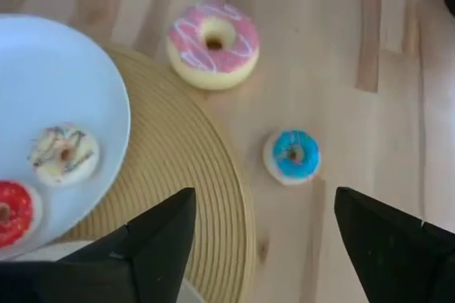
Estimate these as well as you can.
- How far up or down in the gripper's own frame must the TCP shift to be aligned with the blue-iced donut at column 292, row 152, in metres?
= down 0.026
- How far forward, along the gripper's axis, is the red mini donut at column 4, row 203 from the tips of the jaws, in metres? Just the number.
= 0.079
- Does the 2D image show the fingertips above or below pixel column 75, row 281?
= above
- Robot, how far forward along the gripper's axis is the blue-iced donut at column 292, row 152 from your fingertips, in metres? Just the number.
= 0.132
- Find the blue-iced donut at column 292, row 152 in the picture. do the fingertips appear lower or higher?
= lower
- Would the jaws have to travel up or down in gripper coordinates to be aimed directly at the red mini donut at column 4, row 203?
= down
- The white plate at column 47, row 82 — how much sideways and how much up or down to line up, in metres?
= left 0.176 and up 0.032
